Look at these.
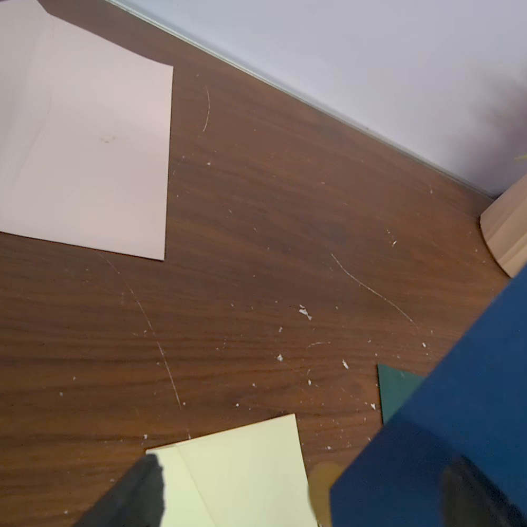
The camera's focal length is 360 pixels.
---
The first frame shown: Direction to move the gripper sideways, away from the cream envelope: right.
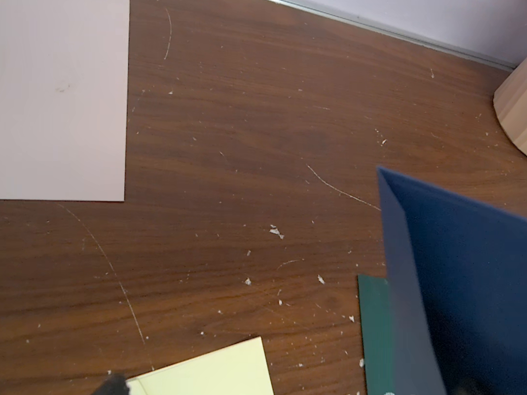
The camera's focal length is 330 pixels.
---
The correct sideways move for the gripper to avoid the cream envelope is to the right.
